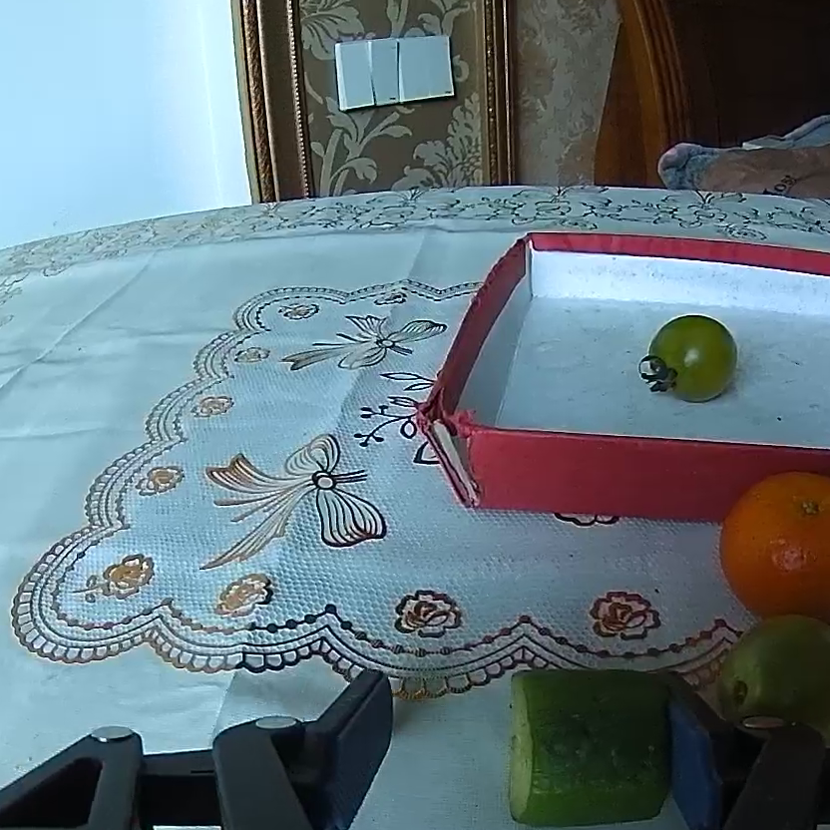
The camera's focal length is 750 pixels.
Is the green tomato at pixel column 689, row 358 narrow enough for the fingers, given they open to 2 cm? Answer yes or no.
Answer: No
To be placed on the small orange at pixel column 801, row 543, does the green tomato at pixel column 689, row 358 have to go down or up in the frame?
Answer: Down
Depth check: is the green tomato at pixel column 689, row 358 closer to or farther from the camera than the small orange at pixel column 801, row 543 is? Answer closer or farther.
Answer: Farther
